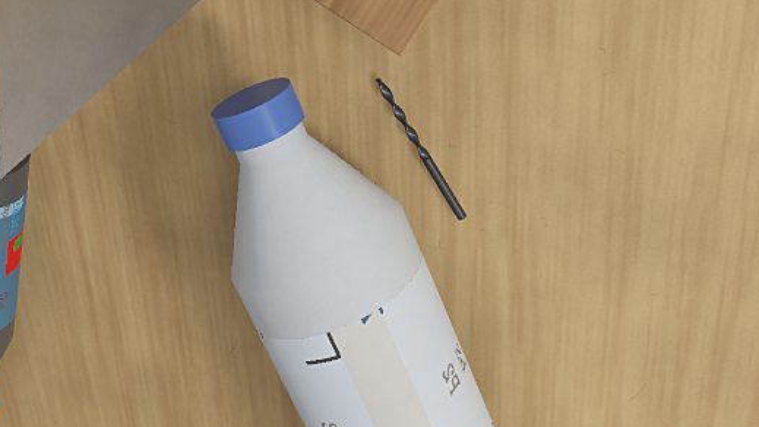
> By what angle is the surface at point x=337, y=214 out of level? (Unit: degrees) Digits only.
56
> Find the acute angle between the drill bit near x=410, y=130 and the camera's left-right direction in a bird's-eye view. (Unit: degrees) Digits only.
58
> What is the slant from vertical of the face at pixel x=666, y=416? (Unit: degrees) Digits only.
90
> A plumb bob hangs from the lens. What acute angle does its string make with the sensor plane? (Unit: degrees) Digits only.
58
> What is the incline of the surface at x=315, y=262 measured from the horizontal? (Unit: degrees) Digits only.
35
